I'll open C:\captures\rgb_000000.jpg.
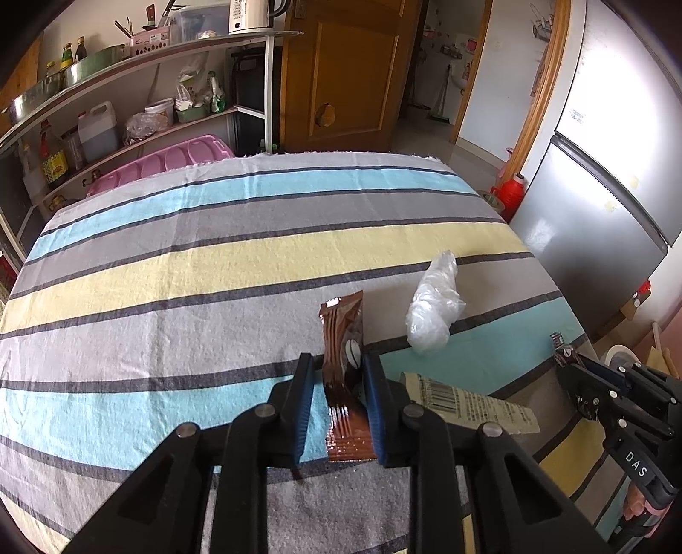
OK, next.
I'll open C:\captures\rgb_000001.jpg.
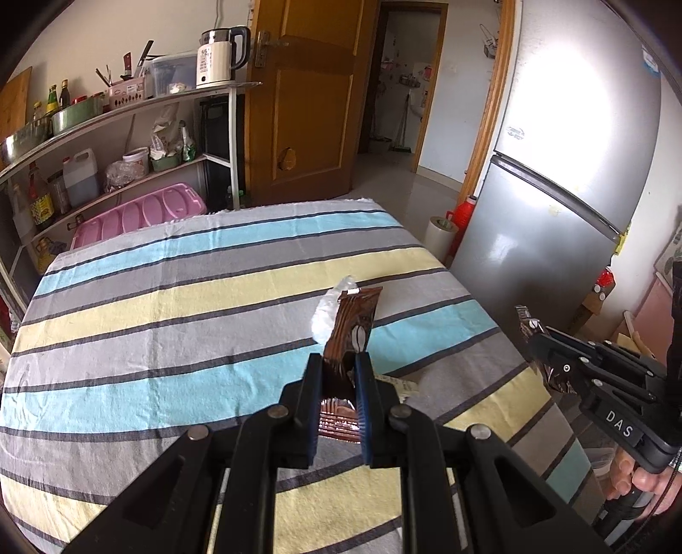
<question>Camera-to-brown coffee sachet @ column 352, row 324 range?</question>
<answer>about 0.125 metres</answer>
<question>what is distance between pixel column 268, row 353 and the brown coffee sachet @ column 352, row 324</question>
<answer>about 0.101 metres</answer>
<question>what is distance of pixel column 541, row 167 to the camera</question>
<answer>about 0.498 metres</answer>
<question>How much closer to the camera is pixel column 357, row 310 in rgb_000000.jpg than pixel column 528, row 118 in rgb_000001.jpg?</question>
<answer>0.317 metres</answer>
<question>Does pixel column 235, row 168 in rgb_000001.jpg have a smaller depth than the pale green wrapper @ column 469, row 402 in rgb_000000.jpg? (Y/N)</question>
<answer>N</answer>
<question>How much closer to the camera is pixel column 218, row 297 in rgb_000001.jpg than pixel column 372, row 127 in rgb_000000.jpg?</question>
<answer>1.006 metres</answer>
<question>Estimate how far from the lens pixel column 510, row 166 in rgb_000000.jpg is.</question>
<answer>about 0.954 metres</answer>
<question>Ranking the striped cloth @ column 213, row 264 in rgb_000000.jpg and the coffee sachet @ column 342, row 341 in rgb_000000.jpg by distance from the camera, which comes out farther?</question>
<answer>the striped cloth</answer>
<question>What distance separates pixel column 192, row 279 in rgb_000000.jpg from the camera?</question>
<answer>about 0.153 metres</answer>
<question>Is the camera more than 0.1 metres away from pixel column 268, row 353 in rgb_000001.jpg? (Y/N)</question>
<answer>Y</answer>
